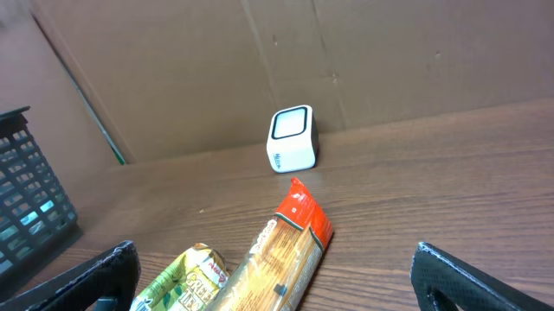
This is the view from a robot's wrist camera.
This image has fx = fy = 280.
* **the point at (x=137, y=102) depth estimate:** 87 centimetres
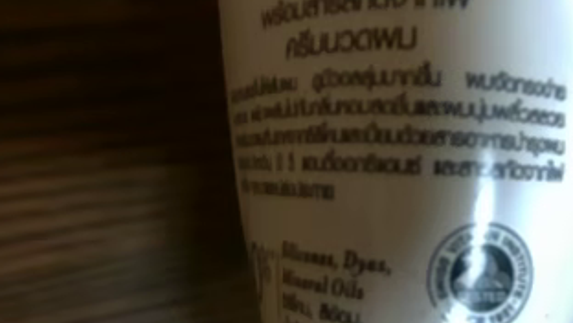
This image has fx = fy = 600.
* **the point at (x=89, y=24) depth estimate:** 11 centimetres
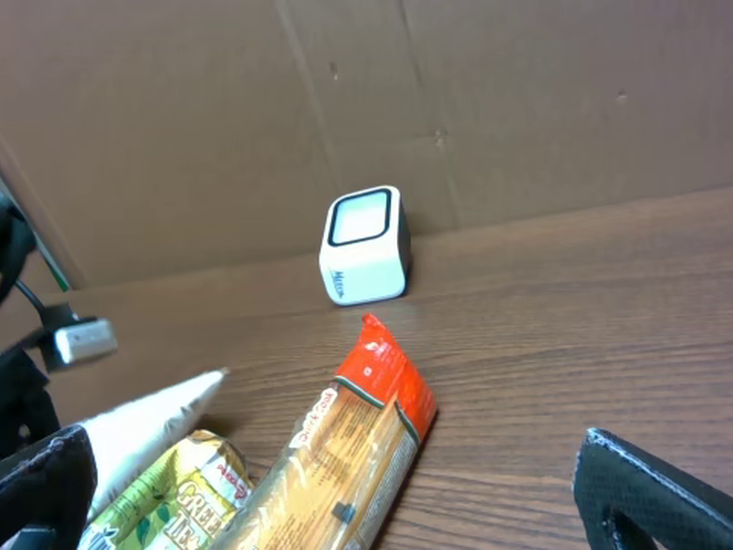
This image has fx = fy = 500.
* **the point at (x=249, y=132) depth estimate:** 68 centimetres
